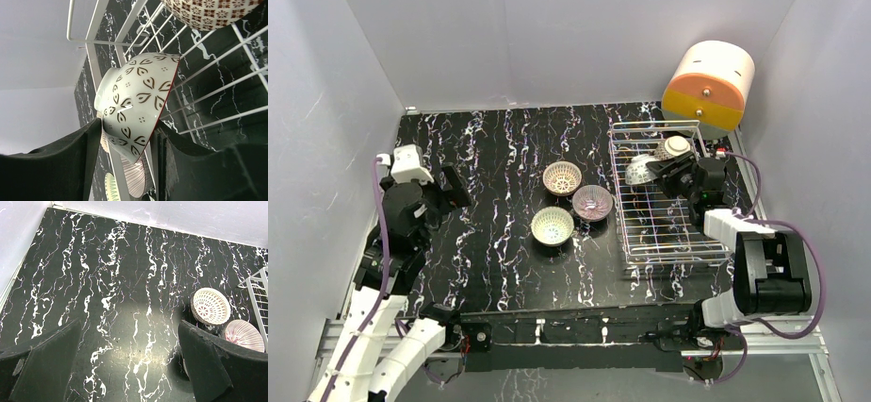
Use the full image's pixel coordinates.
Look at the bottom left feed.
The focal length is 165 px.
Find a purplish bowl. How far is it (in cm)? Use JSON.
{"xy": [243, 335], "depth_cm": 45.8}
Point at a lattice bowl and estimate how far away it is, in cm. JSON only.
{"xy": [210, 306], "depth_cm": 49.3}
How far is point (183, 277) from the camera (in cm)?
54.9
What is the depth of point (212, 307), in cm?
49.1
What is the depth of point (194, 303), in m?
0.485
